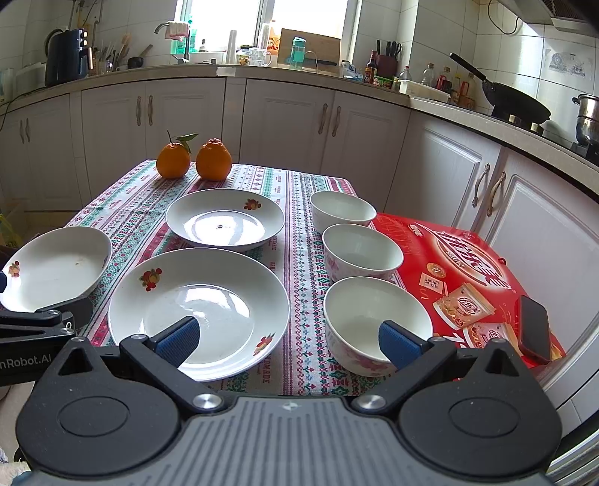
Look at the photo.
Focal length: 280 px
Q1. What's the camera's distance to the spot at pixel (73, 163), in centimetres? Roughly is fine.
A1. 108 cm

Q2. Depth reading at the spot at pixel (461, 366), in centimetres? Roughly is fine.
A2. 8 cm

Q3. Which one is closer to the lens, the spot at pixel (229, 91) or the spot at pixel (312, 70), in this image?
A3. the spot at pixel (229, 91)

